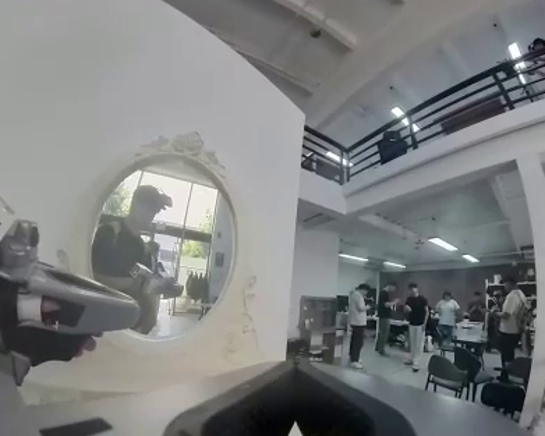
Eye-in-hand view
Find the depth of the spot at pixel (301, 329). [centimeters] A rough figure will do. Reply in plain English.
The range from the camera to the spot at pixel (301, 329) is 350cm.
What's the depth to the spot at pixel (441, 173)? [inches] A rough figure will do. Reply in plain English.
The spot at pixel (441, 173) appears at a camera distance of 74in.
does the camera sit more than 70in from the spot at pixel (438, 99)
yes
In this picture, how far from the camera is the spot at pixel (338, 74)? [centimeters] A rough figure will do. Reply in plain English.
In this image, the depth of the spot at pixel (338, 74) is roughly 431cm.
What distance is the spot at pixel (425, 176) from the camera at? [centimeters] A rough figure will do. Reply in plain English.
From the lens, the spot at pixel (425, 176) is about 204cm away.
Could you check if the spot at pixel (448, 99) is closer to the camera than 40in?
no
